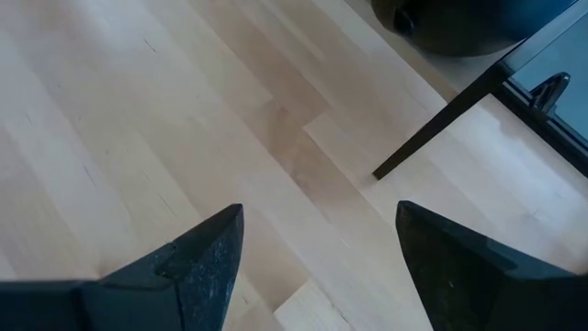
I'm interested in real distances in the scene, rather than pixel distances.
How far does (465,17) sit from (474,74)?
4.2 cm

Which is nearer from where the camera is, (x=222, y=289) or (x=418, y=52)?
(x=222, y=289)

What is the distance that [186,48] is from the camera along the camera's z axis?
1.153 feet

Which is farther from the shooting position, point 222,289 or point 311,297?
point 311,297

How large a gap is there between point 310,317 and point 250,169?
0.15m

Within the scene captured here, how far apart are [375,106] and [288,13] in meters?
0.17

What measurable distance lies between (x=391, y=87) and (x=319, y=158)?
0.14 m

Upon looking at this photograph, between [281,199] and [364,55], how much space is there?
221 millimetres

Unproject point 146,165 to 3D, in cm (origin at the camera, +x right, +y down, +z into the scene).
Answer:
(-14.5, -0.1, 29.3)

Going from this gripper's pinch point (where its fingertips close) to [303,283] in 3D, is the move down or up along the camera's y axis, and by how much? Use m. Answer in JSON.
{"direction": "down", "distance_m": 0.089}

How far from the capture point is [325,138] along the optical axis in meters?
0.33

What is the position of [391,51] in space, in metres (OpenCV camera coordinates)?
(0.129, -0.151, 0.393)

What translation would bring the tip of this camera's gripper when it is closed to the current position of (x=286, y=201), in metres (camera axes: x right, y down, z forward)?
(-0.018, 0.017, 0.190)

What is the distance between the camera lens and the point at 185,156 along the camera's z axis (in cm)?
30.2

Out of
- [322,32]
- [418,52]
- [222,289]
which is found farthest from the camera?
[322,32]

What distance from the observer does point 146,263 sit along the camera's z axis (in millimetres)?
63

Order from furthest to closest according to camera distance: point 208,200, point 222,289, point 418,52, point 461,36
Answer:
point 208,200 > point 418,52 > point 461,36 > point 222,289

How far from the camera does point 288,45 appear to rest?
0.37 metres

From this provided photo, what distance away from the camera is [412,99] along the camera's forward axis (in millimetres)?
368

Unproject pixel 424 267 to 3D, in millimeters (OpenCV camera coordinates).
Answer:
(39, 30, 88)

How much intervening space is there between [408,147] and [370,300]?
5.66 inches

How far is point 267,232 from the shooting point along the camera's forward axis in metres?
0.28

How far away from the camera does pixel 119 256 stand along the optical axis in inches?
10.21

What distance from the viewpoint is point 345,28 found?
0.40 metres

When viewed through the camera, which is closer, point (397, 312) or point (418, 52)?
point (418, 52)

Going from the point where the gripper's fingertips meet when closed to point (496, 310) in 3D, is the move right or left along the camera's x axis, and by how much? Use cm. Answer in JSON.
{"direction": "right", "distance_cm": 3.2}

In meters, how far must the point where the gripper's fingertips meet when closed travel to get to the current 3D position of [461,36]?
0.13
